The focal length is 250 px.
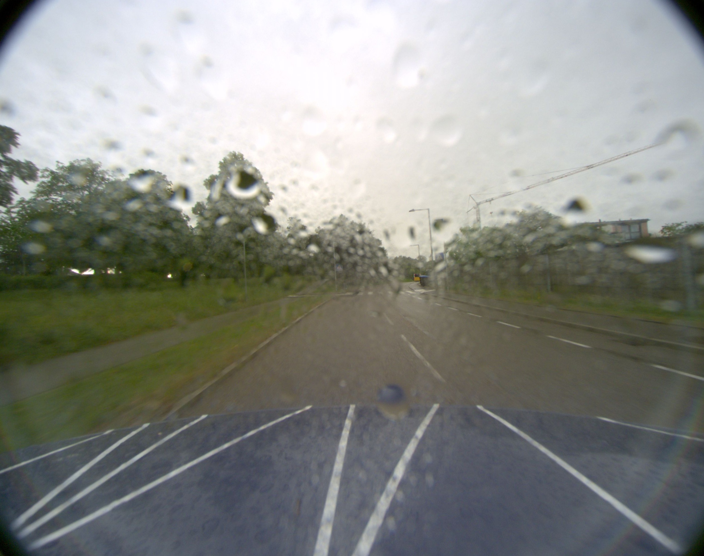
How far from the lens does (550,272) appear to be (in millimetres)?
12027

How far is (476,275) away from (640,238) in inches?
1119

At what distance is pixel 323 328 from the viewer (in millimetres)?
8629

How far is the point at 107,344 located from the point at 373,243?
3898cm

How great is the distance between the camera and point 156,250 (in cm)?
1914

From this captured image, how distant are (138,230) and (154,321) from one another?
16.2 m

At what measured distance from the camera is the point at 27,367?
4954 millimetres

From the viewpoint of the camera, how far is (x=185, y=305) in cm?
1196

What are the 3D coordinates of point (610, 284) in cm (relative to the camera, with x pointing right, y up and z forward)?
(966, -14, 927)

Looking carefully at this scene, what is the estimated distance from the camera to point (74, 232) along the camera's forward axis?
16.5 metres

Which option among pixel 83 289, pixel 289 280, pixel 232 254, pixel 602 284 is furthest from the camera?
pixel 289 280

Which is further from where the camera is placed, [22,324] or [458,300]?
[458,300]

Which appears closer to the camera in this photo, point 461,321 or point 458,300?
point 461,321

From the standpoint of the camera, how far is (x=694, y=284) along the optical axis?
275 inches

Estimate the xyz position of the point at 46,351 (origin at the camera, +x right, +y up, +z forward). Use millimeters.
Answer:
(-6902, -1590, 5566)

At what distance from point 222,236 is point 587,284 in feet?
97.5

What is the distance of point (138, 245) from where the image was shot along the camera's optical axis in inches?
742

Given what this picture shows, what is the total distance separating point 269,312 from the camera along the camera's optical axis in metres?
12.8

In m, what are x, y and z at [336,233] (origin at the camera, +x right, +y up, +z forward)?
(-2.67, 7.73, 40.20)

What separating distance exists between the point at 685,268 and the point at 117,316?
17621mm

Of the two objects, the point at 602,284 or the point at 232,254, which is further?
the point at 232,254

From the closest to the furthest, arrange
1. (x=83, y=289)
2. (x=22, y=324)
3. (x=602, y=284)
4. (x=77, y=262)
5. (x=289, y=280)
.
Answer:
(x=22, y=324), (x=602, y=284), (x=77, y=262), (x=83, y=289), (x=289, y=280)

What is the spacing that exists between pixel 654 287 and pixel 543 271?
15.1 ft
